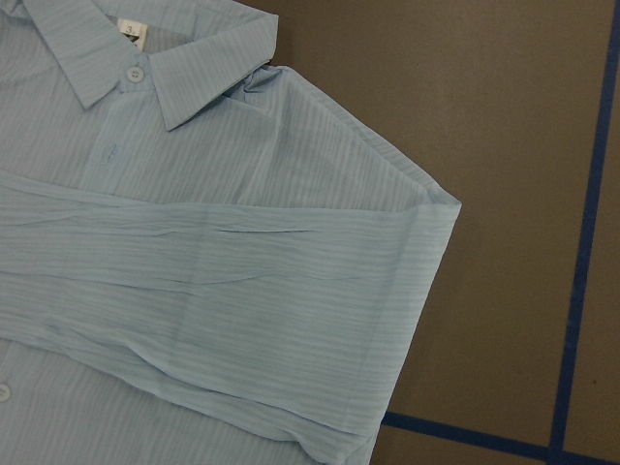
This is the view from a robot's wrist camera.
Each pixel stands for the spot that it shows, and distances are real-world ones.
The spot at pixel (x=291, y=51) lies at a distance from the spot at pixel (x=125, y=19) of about 137 millimetres.
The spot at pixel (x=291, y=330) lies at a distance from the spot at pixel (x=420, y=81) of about 220 millimetres.
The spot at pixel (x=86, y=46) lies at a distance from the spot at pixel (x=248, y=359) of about 276 millimetres.
